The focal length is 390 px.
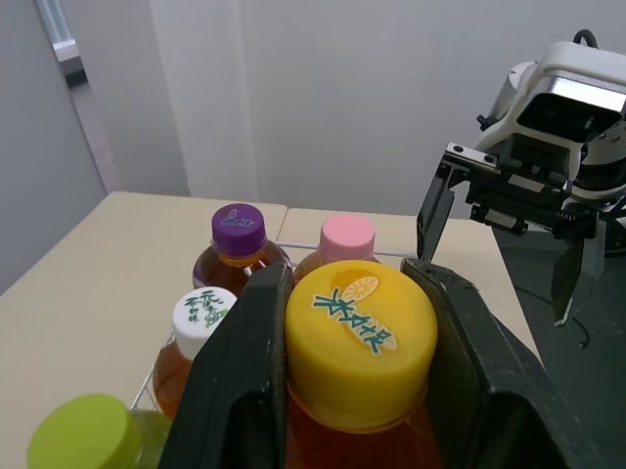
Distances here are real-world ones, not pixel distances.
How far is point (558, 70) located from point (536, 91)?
1.2 centimetres

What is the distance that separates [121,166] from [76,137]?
11.5cm

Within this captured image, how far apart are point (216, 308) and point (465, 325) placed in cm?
13.2

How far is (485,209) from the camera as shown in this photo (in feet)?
0.81

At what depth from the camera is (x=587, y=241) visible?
0.22 meters

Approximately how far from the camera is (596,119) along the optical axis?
17.8 centimetres

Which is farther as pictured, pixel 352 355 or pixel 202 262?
pixel 202 262

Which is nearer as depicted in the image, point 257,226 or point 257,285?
point 257,285

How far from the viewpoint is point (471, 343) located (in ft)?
0.21

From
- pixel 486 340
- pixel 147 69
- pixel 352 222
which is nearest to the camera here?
pixel 486 340

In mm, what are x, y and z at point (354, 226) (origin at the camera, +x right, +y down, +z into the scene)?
(20, -5, 193)

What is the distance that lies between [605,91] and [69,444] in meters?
0.26

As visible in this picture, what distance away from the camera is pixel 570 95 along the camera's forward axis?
0.569 feet

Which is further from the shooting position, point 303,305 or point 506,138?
point 506,138

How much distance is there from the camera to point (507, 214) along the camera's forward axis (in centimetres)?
24.5

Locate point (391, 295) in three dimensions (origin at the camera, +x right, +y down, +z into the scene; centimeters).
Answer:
(1.6, 1.2, 8.1)

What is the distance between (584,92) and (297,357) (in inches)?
7.21

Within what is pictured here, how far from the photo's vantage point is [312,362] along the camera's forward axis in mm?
72

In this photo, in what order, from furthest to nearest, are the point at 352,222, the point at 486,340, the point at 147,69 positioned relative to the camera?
the point at 147,69 → the point at 352,222 → the point at 486,340

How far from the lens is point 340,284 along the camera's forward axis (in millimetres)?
85

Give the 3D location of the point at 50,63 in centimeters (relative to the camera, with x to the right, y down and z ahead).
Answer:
(-50.4, -33.0, 72.7)

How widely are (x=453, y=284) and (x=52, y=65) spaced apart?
0.91m

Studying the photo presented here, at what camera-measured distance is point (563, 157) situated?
8.38 inches
